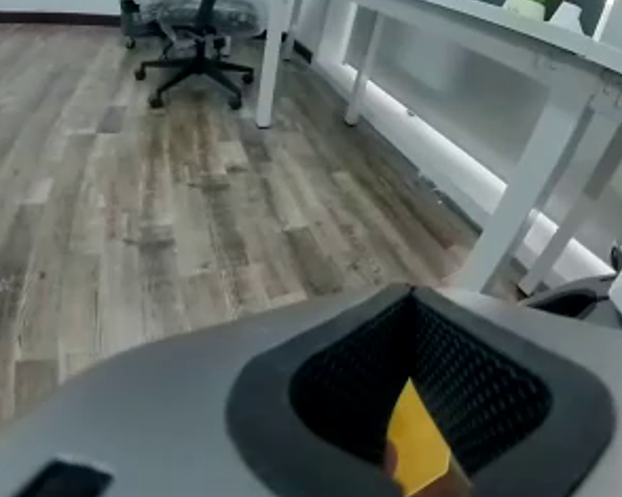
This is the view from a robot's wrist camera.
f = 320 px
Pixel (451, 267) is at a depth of 99.3 centimetres.
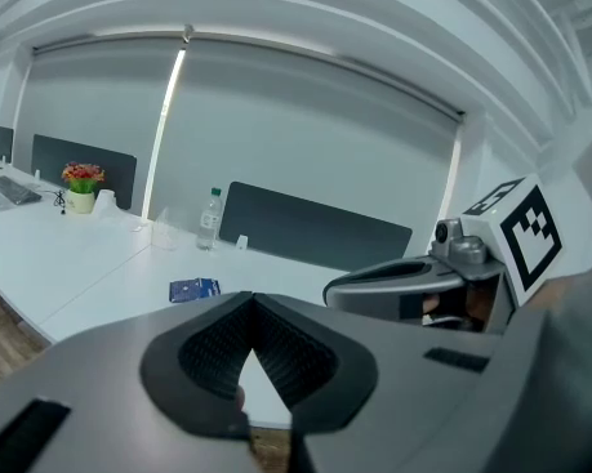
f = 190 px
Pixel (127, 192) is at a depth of 57.4 centimetres.
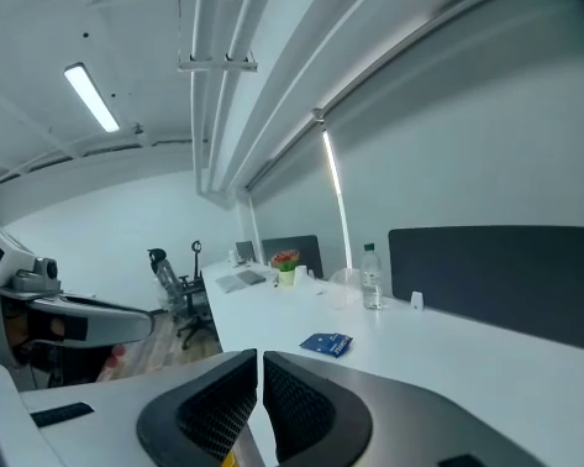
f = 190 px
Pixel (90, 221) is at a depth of 211.7 centimetres.
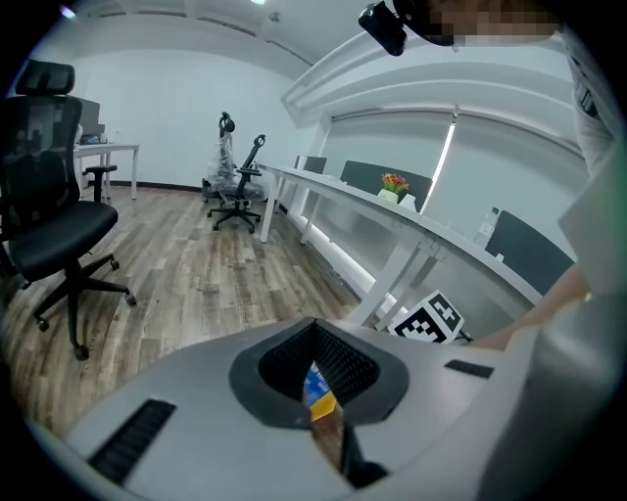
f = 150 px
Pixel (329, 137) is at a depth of 194.2 centimetres.
